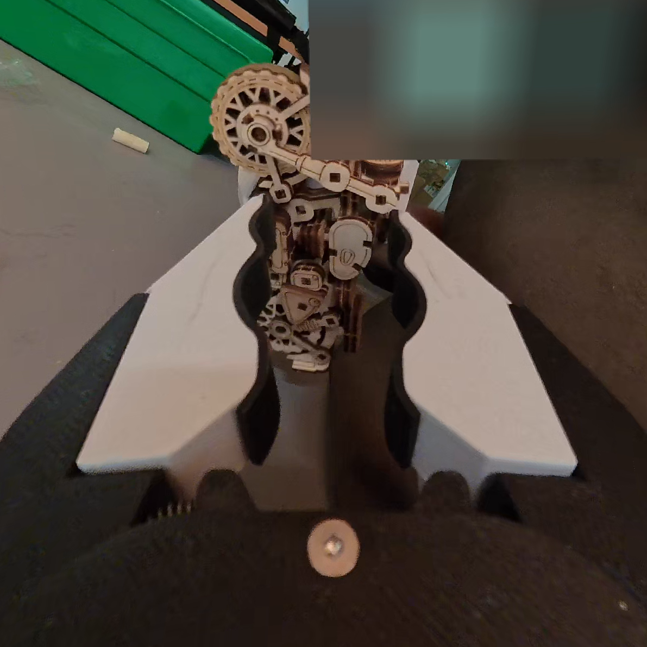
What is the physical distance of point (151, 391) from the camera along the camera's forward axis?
77 mm

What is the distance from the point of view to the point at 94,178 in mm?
275

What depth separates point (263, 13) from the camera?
1336 millimetres

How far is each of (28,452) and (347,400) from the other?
0.194 meters

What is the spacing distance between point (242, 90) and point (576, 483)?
125 millimetres

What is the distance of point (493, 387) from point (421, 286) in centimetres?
2.9

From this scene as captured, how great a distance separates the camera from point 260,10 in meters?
1.326

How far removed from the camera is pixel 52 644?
0.050 meters

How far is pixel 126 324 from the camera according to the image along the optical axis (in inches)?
3.50

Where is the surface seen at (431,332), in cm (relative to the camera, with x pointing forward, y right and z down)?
(8.6, 2.1, 0.1)

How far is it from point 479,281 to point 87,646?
8.5 centimetres

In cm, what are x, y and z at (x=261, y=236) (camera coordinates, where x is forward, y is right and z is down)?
(11.8, -1.7, -2.5)

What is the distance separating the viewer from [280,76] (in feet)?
0.397

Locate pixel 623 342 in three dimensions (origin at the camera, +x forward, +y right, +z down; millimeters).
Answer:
(170, 118, 6)

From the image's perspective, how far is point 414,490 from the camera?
0.214 m

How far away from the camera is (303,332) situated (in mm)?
176

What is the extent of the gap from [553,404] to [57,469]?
75 mm

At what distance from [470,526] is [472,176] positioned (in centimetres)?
27.5
